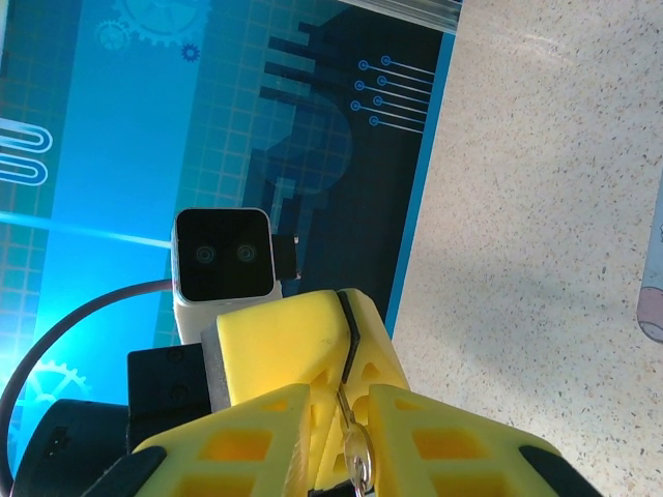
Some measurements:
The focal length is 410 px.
Of the spot at pixel <505, 150> and the spot at pixel <402, 393>, which lies nearer to the camera? the spot at pixel <402, 393>
How much deeper does the spot at pixel <83, 239> sit in the image than the spot at pixel <622, 99>? [centimetres] 35.4cm
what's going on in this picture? a yellow robot gripper is holding a small shiny metal item above a speckled surface and a blue tech-themed printed mat, with a small boxy device and a dark cable nearby.
depth from camera for the point @ <356, 456>
[centimetres] 9.3cm
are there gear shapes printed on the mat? yes, there are gear shapes printed on it.
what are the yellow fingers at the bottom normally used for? they're used for gripping and picking things up.
